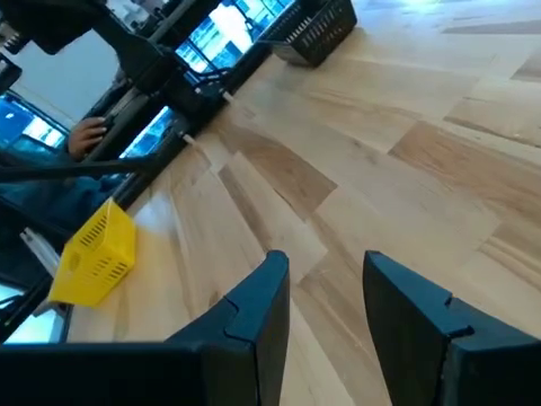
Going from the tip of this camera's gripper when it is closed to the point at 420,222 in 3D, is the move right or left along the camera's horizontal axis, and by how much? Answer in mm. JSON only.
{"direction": "right", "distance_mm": 79}

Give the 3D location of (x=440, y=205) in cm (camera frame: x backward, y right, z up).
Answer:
(-22.6, 10.9, -0.2)

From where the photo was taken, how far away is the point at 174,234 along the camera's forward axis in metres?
0.49

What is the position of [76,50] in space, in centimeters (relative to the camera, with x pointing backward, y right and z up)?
(-269.1, -138.0, 108.9)

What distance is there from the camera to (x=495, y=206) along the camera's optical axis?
19.9 cm

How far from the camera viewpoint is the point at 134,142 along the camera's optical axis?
41.68 inches

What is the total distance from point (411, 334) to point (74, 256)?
63.2 centimetres

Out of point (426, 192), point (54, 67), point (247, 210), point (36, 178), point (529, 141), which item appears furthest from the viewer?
point (54, 67)

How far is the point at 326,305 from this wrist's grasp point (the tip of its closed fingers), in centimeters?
14.6

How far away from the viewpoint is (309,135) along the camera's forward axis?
0.40m

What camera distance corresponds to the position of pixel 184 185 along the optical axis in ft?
1.91

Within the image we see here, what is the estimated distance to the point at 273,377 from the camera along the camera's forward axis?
0.07 metres

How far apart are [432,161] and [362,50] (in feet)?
0.80

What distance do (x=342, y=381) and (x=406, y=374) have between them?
0.480 feet

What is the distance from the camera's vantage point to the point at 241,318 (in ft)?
0.21

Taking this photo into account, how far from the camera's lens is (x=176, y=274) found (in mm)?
421

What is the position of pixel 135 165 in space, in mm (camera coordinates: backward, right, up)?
(-704, -251, 71)

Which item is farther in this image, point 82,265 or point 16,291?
point 16,291

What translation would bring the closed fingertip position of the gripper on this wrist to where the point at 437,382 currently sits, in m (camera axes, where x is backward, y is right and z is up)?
(0.048, 0.010, -0.012)

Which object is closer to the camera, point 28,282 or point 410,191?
point 410,191

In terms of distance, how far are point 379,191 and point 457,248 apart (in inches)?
3.28

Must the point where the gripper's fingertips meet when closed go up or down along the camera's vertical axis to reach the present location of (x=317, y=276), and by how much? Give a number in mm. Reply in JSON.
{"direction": "down", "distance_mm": 35}

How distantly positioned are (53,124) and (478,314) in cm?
335.8

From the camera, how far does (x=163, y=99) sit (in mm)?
677

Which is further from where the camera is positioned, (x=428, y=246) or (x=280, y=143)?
(x=280, y=143)

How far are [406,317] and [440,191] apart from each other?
0.18 metres

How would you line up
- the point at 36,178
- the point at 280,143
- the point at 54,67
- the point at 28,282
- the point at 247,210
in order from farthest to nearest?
1. the point at 54,67
2. the point at 28,282
3. the point at 36,178
4. the point at 280,143
5. the point at 247,210
